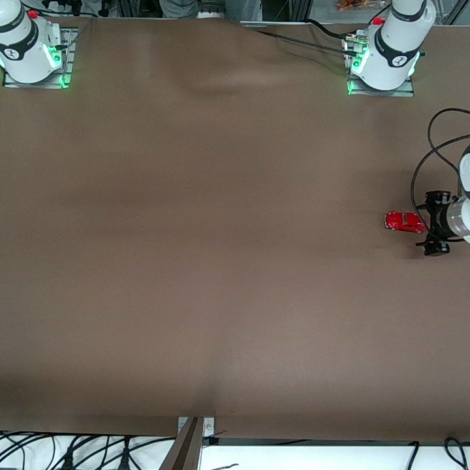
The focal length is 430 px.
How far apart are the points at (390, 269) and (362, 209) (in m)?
0.171
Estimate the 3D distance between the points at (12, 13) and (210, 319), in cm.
90.1
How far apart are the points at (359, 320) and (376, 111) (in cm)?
60.3
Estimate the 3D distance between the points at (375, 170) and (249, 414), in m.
0.718
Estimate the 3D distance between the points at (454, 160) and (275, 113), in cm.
50.7
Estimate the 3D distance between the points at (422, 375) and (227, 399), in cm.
46.1
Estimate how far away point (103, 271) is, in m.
1.072
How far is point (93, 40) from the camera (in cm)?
130.7
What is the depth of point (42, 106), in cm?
123.2
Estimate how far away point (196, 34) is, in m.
1.295
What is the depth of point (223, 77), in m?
1.244
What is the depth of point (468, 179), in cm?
77.3
